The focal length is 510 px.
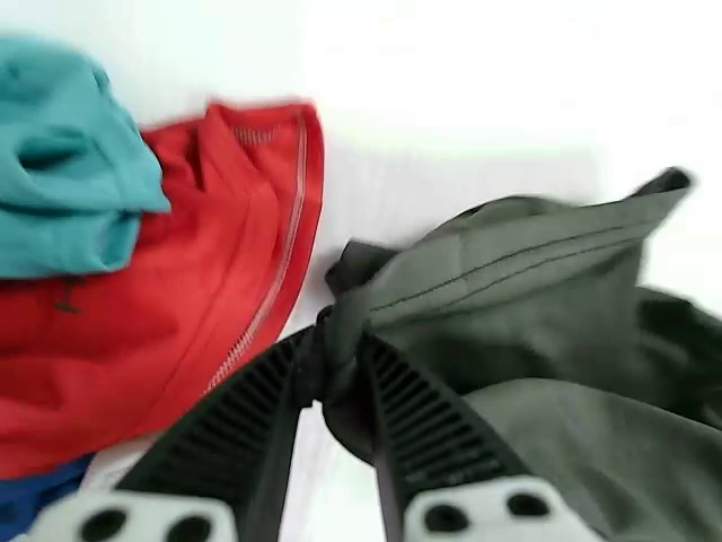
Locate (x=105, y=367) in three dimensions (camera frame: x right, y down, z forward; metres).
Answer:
(-0.106, 0.040, 0.211)

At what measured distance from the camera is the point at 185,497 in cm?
7.9

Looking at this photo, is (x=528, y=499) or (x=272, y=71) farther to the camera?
(x=272, y=71)

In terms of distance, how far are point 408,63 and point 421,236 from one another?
0.319ft

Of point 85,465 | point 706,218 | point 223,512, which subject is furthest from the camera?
point 706,218

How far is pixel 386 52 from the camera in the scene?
288mm

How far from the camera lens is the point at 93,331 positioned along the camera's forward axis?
9.06 inches

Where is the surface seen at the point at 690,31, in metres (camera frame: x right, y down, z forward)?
(0.183, -0.133, 0.282)

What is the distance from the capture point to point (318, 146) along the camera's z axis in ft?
0.924

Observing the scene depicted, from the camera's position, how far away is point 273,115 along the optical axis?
0.895 feet

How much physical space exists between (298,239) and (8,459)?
15.8cm

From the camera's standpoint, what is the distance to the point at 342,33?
0.288 metres

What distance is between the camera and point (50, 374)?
209 millimetres

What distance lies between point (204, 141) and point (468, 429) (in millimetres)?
215

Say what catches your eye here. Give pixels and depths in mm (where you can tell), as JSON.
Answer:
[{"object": "teal shirt", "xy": [62, 169]}, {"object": "dark shirt", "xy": [530, 317]}, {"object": "red shirt", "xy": [182, 317], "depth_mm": 227}]

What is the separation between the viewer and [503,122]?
28.6 centimetres

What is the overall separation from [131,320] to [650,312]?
0.843ft

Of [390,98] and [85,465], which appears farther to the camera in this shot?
[390,98]
